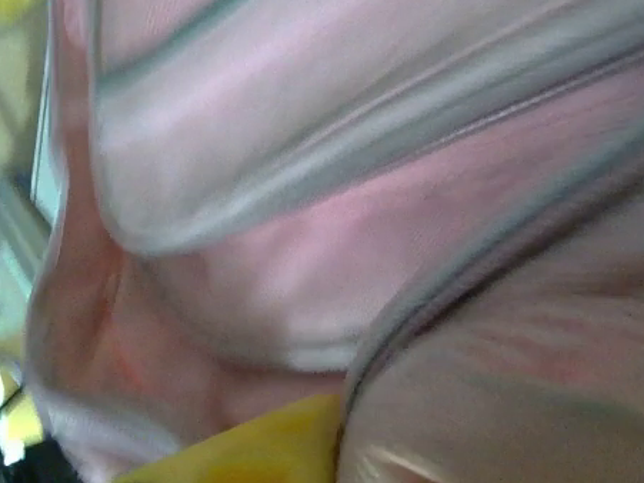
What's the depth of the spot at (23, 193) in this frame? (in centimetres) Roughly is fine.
About 53 cm
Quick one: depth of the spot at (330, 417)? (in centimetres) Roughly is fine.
About 8 cm
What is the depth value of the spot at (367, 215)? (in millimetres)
About 129 mm
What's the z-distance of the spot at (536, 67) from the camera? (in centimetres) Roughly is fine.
About 10 cm
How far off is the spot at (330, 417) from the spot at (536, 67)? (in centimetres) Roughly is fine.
About 7 cm
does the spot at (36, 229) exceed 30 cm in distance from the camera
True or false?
True
